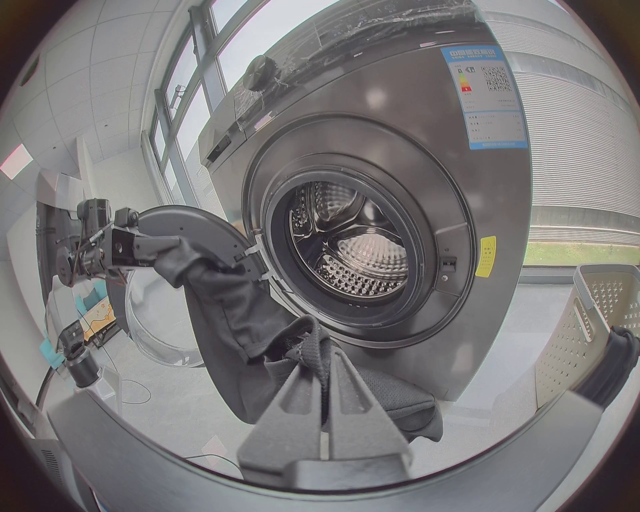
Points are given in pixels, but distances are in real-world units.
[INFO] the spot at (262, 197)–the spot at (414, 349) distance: 17.1 inches
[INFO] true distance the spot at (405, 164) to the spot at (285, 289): 15.9 inches
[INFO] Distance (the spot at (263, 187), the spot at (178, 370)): 43.6 inches
